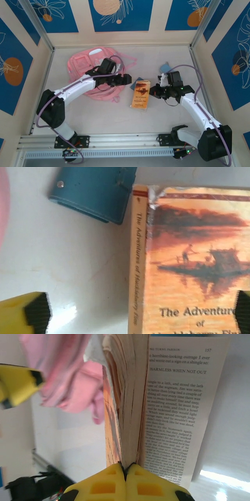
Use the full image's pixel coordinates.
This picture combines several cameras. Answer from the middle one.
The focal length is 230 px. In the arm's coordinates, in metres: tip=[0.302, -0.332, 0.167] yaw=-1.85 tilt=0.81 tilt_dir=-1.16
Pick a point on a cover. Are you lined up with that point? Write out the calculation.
Cover: at (207, 270)
Spot straight below the gripper: (41, 261)
Offset right in the image ≈ 0.099 m
Offset up in the image ≈ -0.005 m
Image right, in the arm's axes = (cos(yaw), sin(yaw)) = (cos(-1.85), sin(-1.85)) = (-0.276, -0.961)
Image up, in the arm's axes = (-sin(yaw), cos(yaw)) = (0.961, -0.276)
Move = offset right × image right + offset up × image up = 0.099 × (-0.276, -0.961) + (-0.005) × (0.961, -0.276) = (-0.032, -0.094) m
Target = tip + move = (0.302, -0.332) + (-0.032, -0.094) = (0.270, -0.426) m
Distance to move = √((-0.032)² + (-0.094)²) = 0.099 m
Lined up (within 0.02 m)? 0.099 ≥ 0.02, so no
